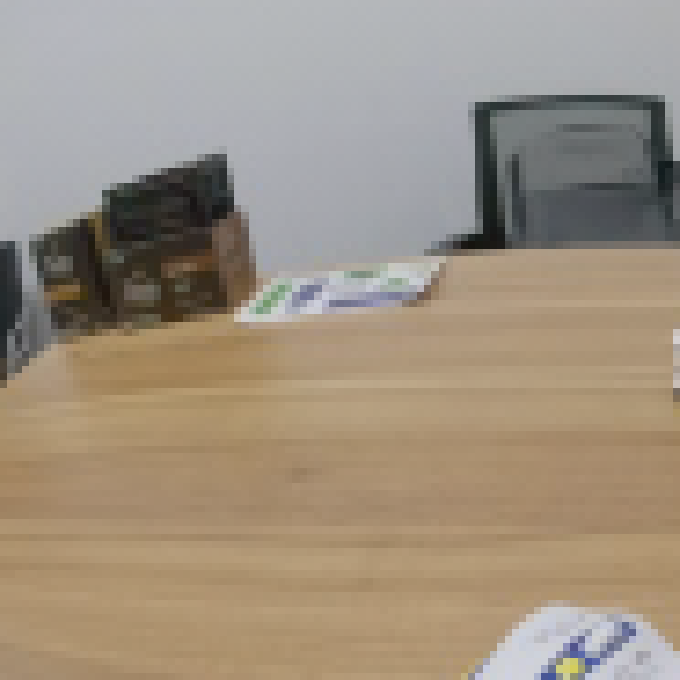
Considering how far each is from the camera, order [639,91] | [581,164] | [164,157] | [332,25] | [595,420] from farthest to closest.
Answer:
[164,157], [332,25], [639,91], [581,164], [595,420]

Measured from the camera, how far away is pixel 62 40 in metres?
1.941

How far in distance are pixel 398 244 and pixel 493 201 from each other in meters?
0.601

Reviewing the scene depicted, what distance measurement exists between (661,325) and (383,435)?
0.784 ft

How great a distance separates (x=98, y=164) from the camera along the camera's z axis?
6.880ft

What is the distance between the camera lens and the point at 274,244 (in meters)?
2.035

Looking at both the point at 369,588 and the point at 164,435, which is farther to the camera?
the point at 164,435

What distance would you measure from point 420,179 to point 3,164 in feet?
5.459

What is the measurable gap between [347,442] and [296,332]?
21.5 cm

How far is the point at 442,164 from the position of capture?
5.832 ft

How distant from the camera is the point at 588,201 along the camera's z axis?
3.798ft

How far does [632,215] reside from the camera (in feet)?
3.697

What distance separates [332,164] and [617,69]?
0.849 meters

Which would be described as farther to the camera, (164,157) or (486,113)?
(164,157)

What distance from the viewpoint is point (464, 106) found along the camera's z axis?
1693 millimetres

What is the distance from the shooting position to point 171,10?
180.9cm

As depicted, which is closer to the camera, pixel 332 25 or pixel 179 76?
pixel 332 25

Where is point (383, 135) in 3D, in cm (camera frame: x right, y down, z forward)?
(9.9, -59.7, 179.5)

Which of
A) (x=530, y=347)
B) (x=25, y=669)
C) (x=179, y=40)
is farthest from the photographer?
(x=179, y=40)

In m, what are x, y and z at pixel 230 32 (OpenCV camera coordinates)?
(-0.388, -0.956, 1.793)

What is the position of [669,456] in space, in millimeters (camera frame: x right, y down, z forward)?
(171, 58, 299)

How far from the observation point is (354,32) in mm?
1696

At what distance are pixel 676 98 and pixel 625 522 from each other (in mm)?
1625
